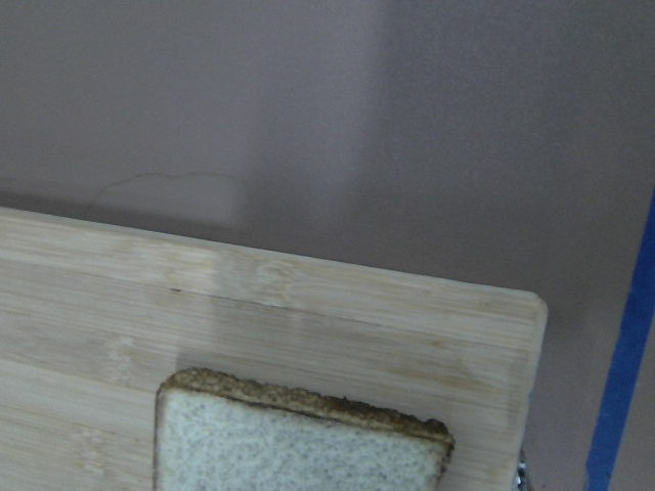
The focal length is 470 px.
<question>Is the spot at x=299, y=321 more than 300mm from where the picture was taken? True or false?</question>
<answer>false</answer>
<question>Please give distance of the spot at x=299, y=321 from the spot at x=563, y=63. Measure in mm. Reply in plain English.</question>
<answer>The segment joining the spot at x=299, y=321 and the spot at x=563, y=63 has a length of 134mm.</answer>
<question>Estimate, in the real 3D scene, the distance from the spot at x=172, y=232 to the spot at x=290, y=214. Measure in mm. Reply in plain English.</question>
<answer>A string stretched from the spot at x=172, y=232 to the spot at x=290, y=214 would measure 53mm.</answer>
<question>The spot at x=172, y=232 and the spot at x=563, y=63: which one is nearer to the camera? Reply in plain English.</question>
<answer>Out of the spot at x=172, y=232 and the spot at x=563, y=63, closest to the camera is the spot at x=563, y=63.</answer>
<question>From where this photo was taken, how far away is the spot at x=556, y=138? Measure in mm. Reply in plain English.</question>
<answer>The camera sees the spot at x=556, y=138 at a depth of 171mm.</answer>
